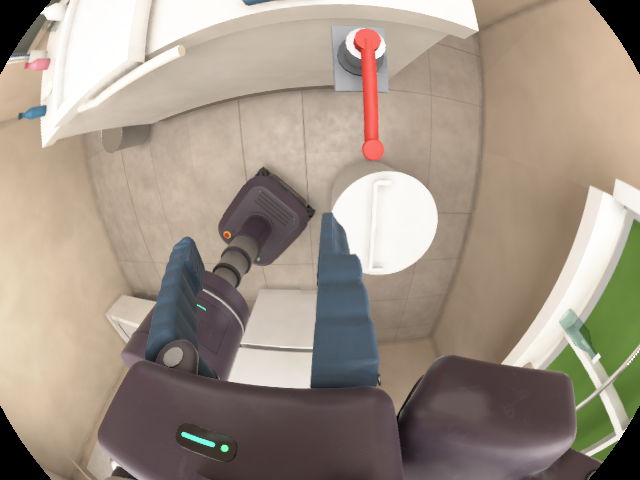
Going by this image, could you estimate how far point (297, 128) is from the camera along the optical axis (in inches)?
43.97

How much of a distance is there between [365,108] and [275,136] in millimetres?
1043

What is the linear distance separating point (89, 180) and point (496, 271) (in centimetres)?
345.9

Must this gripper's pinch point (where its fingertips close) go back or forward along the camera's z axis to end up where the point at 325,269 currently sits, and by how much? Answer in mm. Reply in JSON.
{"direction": "back", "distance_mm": 87}

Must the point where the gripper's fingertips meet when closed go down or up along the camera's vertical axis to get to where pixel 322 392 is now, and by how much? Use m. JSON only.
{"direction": "down", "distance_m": 0.048}

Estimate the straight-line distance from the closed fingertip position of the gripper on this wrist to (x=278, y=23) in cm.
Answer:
46.0

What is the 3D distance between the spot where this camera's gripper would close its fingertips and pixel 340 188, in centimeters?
79.2

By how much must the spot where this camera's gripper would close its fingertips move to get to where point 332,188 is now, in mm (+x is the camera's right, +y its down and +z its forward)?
(72, -302, 1084)

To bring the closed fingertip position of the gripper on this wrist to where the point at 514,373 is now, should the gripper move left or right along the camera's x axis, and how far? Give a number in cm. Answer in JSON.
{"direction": "right", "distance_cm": 6.2}

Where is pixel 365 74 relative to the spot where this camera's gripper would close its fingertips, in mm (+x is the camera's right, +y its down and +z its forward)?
(55, -206, 25)

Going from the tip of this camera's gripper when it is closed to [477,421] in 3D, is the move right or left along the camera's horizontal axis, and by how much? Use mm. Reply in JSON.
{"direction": "right", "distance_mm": 39}

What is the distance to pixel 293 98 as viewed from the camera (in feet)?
3.391

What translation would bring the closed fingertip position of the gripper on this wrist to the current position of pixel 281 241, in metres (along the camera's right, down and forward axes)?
(-0.224, 0.016, 1.038)

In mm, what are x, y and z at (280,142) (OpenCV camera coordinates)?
(-229, -565, 1157)

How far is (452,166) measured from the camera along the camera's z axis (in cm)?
116.1

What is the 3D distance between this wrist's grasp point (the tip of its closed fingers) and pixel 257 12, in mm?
413

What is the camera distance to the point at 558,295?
33.4cm

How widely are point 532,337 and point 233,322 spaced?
0.948m

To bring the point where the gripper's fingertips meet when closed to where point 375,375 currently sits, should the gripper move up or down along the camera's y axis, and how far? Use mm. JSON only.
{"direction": "down", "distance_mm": 53}

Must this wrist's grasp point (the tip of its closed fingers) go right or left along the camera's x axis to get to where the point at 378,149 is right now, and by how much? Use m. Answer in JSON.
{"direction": "right", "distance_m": 0.073}
